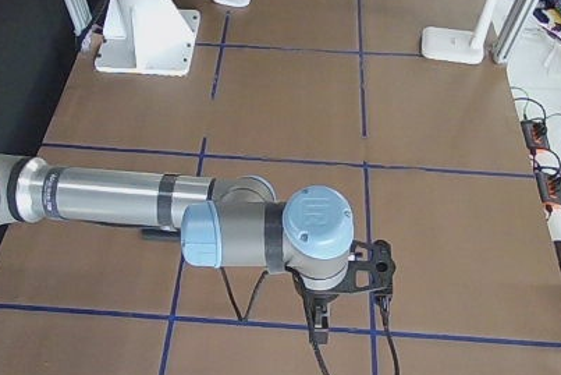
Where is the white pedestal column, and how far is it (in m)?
(145, 31), 1.378 m
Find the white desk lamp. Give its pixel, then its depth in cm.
(441, 43), 145.6 cm
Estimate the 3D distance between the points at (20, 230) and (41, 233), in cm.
4.9
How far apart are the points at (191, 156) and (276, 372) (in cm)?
54.5
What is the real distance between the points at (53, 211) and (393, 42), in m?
1.11
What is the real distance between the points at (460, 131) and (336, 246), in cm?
88.7
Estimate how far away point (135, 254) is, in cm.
110.4
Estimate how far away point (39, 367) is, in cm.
97.2
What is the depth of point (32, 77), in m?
1.41
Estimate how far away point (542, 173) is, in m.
1.30
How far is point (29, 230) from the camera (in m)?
1.14
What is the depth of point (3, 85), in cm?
125.2
